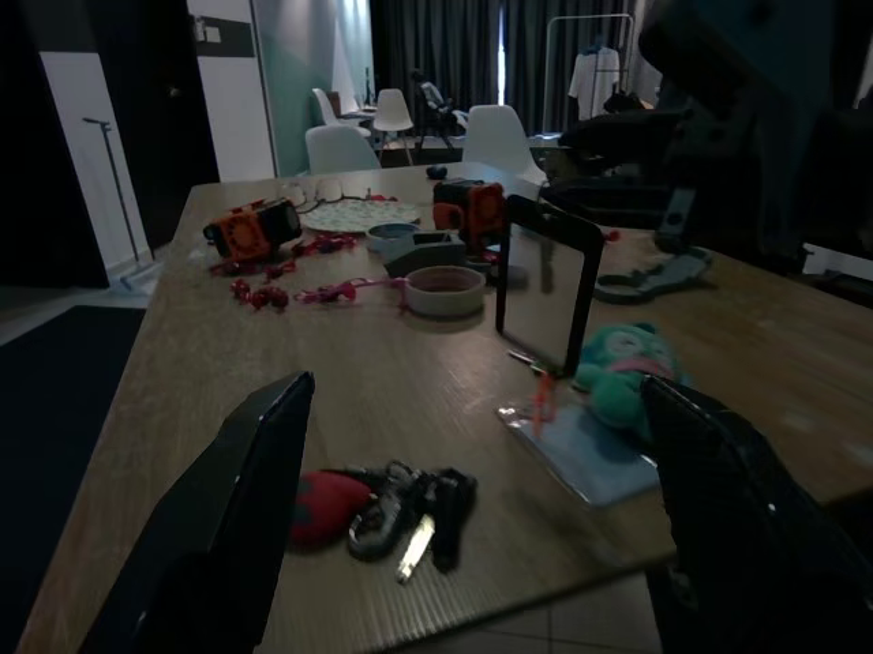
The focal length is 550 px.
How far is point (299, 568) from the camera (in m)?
0.272
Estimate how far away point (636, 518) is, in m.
0.301
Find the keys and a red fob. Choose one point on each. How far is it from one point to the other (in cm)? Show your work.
Keys: pixel (408, 499), depth ≈ 30.1 cm
Red fob: pixel (322, 502), depth ≈ 29.1 cm
Offset across the image ≈ 4.5 cm
Depth offset = 30.1 − 29.1 = 1.0 cm
Straight-line distance = √(offset across the image² + depth offset²) = √(4.5² + 1.0²) = 4.6 cm
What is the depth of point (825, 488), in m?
0.320
